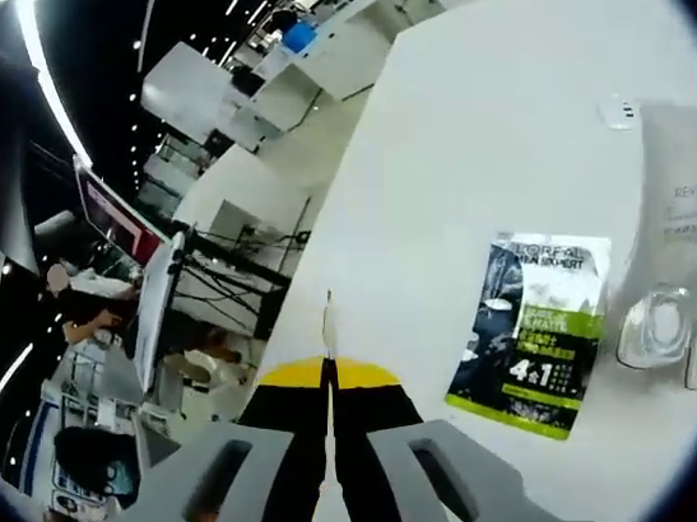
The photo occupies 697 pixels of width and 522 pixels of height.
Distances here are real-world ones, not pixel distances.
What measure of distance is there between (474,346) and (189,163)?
5477 millimetres

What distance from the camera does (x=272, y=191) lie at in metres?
1.897

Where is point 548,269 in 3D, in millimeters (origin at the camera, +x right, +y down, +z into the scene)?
(174, 11, 188)

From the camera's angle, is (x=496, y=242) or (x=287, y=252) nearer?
(x=496, y=242)

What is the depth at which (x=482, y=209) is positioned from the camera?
0.867 feet

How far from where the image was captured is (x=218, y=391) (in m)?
1.864

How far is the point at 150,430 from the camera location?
1.774 feet

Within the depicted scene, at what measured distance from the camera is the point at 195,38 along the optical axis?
3183 millimetres

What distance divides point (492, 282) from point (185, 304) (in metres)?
1.802

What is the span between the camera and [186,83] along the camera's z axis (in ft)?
9.995

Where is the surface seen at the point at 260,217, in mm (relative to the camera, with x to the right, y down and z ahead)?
(-631, -313, 1853)

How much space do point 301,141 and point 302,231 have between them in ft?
4.947

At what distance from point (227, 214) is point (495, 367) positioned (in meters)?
2.049

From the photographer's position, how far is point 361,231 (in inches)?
14.84

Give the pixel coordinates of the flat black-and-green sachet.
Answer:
(535, 331)

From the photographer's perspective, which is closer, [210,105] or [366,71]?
[366,71]

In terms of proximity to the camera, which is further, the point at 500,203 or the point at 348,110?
the point at 348,110

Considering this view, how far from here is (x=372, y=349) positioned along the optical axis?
0.288m
